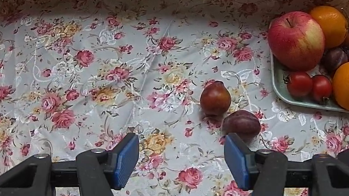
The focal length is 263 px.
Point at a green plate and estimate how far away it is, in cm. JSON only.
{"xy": [278, 88], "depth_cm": 32.7}
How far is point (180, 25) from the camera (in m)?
0.368
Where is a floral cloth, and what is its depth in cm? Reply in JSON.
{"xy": [76, 67], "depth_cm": 32.3}
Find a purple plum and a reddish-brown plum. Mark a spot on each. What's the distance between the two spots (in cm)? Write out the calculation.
Purple plum: pixel (241, 125), depth ≈ 27.5 cm
Reddish-brown plum: pixel (215, 98), depth ≈ 28.8 cm
Difference across the image ≈ 3.9 cm
Depth difference = 28.8 − 27.5 = 1.3 cm
Total distance = √(difference across the image² + depth difference²) = √(3.9² + 1.3²) = 4.1 cm
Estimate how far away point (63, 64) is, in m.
0.323
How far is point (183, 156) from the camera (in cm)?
28.0
